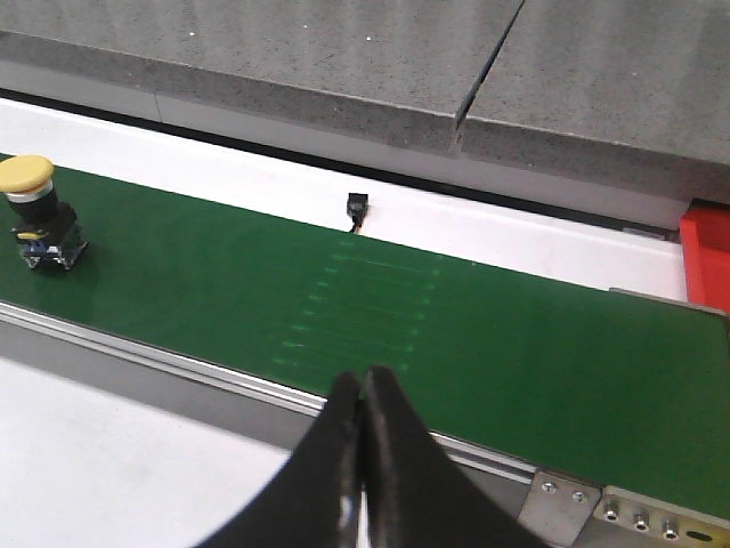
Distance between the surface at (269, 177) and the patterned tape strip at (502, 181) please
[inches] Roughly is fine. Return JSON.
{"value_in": null}
Give the pixel coordinates of a red tray. Return JSON.
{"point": [706, 258]}
